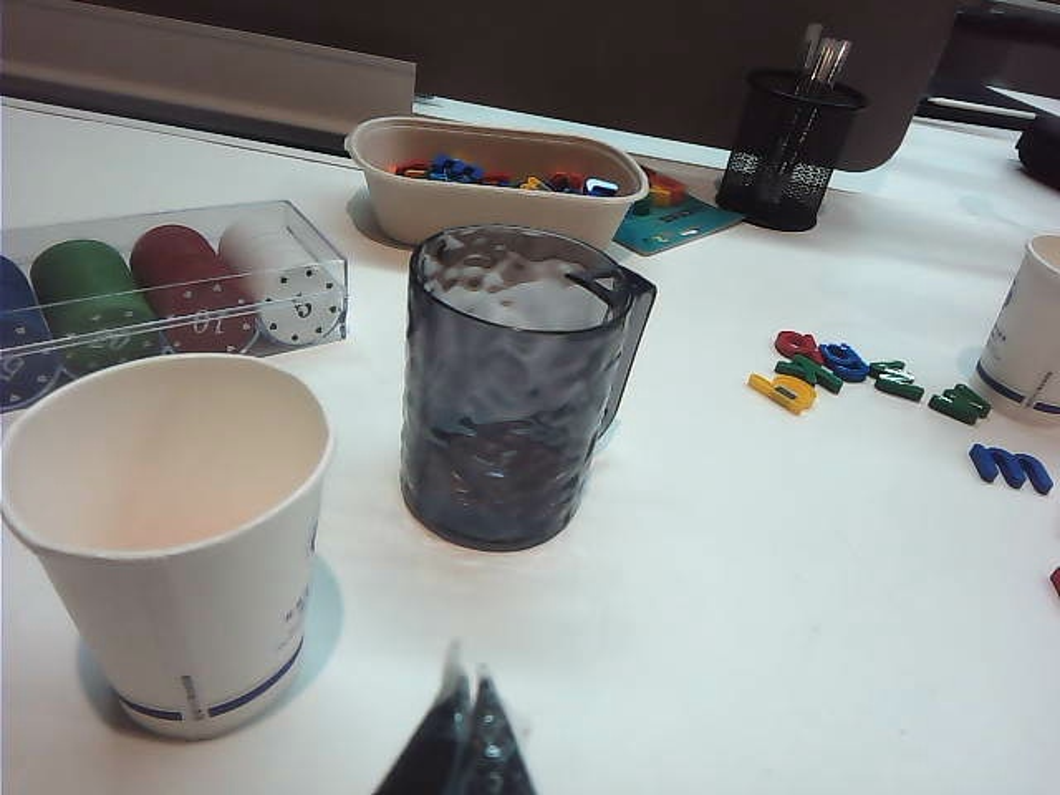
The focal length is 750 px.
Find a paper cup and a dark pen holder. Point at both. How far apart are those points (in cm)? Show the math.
Paper cup: pixel (184, 598), depth ≈ 16.4 cm
Dark pen holder: pixel (794, 148), depth ≈ 56.3 cm
Gap in the image plane ≈ 35.0 cm
Depth gap = 56.3 - 16.4 = 39.9 cm
Straight-line distance = √(gap in the image plane² + depth gap²) = √(35.0² + 39.9²) = 53.1 cm
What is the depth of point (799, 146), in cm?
56.2
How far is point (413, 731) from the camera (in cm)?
21.9
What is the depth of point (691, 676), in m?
0.248
